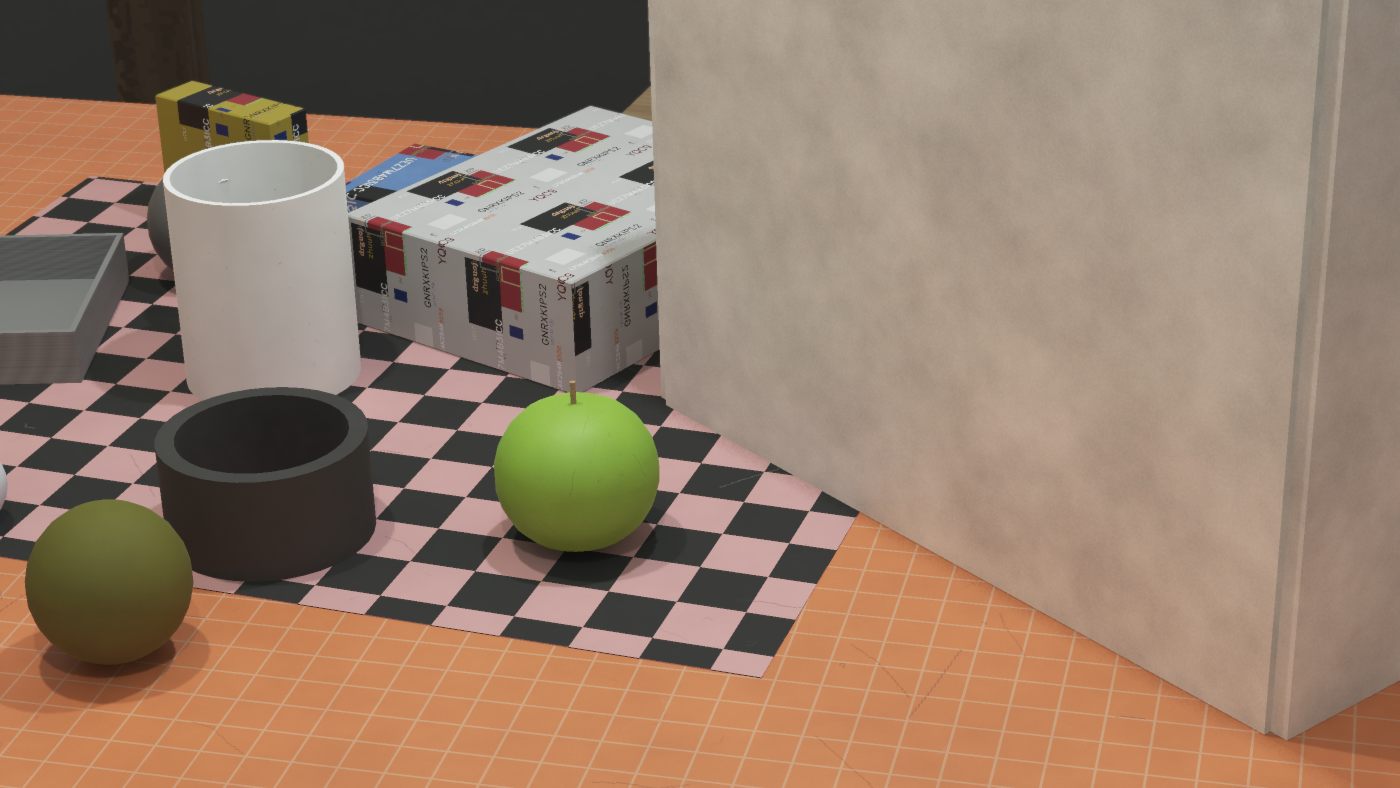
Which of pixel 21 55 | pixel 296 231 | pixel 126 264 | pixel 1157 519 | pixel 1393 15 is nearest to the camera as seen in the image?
pixel 1393 15

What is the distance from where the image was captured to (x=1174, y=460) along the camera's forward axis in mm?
1037

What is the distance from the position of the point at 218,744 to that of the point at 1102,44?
430mm

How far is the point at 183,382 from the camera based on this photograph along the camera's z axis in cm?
134.6

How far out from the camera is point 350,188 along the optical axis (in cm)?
149.9

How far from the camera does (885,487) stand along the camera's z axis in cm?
118.9

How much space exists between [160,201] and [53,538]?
0.379m

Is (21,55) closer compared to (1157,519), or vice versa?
(1157,519)

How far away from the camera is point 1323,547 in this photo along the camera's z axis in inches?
39.71

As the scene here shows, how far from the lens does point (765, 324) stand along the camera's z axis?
1225mm

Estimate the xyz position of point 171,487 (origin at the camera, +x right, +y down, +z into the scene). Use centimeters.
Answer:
(-22.6, 4.0, 116.4)

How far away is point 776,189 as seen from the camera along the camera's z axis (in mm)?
1189

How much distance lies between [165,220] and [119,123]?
0.943ft

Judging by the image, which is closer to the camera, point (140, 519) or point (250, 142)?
point (140, 519)

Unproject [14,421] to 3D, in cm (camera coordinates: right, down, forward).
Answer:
(-33.1, 1.3, 131.1)

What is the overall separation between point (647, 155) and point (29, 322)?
0.334 metres

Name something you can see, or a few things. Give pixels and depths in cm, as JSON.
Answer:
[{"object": "ball", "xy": [109, 582], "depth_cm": 107.0}, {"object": "mug", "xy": [263, 268], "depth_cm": 128.2}]

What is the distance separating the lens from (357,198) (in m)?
1.490
